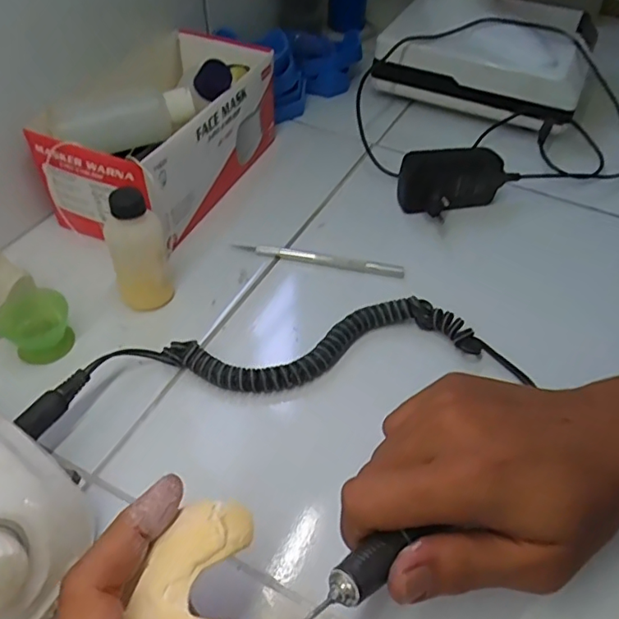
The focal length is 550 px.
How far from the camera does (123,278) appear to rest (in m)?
0.37

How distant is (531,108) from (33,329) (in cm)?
48.6

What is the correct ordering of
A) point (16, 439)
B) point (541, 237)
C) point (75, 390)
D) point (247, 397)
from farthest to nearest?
point (541, 237) → point (247, 397) → point (75, 390) → point (16, 439)

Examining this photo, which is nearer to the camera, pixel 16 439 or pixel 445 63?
pixel 16 439

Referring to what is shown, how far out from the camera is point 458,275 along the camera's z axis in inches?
22.72

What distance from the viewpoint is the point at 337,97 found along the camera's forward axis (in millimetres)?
629

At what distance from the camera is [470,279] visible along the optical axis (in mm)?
581

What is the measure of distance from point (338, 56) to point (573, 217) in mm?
324

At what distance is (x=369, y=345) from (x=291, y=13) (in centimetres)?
45.9

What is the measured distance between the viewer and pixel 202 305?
15.73 inches

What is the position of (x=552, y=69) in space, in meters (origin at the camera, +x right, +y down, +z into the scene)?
(0.232, -0.229, 0.524)

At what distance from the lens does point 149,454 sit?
318 millimetres

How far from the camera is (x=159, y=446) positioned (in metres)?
0.32

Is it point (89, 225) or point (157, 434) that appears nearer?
point (157, 434)

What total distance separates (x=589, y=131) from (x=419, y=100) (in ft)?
0.57

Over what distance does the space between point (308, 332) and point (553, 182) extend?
0.843 ft

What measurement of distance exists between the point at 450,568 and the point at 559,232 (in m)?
0.39

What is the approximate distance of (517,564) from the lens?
0.22 metres

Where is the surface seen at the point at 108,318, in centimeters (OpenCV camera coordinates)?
(-14.1, 0.7, 38.5)

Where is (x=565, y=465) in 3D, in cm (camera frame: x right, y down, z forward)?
(10.8, 6.6, 23.3)

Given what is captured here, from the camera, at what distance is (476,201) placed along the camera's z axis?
47.4cm

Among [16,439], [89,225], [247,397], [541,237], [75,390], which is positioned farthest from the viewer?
[541,237]

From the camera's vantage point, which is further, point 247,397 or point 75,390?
point 247,397
